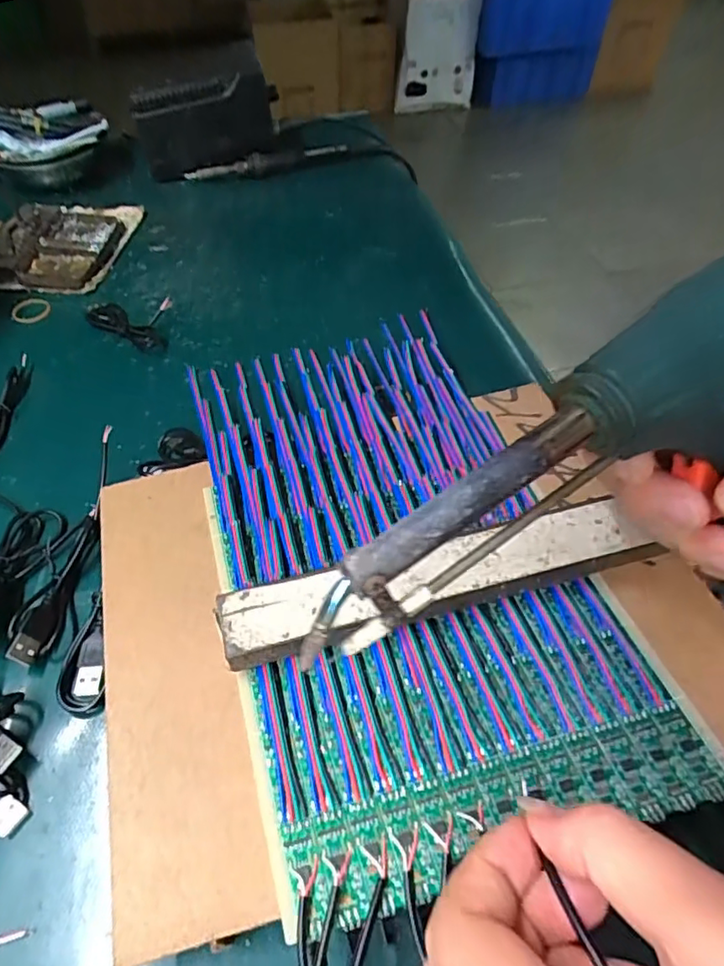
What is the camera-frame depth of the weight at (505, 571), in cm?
23.9
